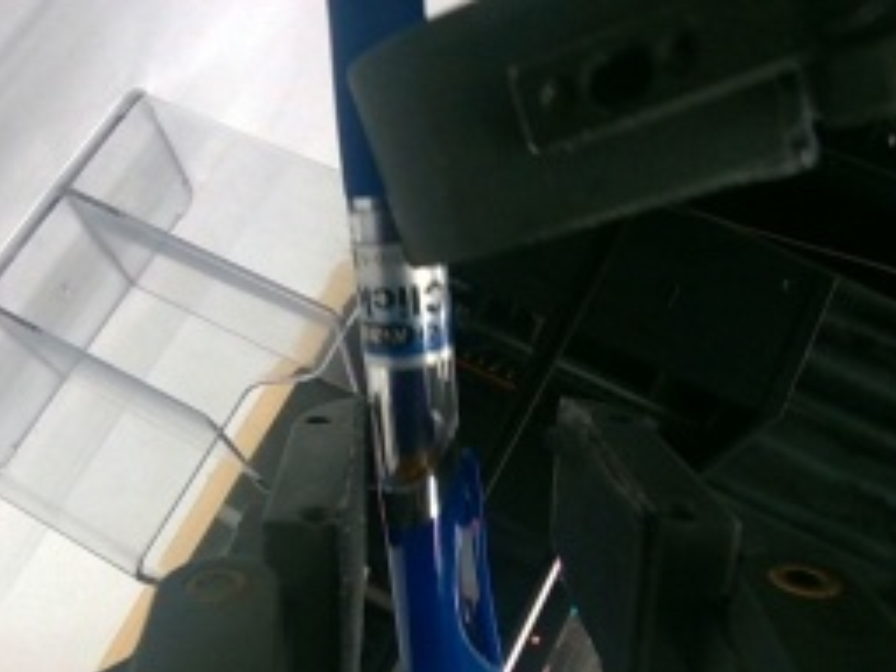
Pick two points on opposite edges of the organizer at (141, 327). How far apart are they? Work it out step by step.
Physical span ≈ 12.4 cm
Edges: (30, 512), (300, 158)
Span in pixels = √((300 - 30)² + (512 - 158)²) = 445 px
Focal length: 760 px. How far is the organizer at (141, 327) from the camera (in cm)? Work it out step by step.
Depth = focal length × physical span / span in pixels = 760 × 12.4 / 445 = 21.2 cm
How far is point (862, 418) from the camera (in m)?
2.067
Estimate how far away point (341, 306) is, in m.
0.206
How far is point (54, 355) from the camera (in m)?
0.205
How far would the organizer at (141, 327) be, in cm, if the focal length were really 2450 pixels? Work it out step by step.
Depth = focal length × physical span / span in pixels = 2450 × 12.4 / 445 = 68.3 cm
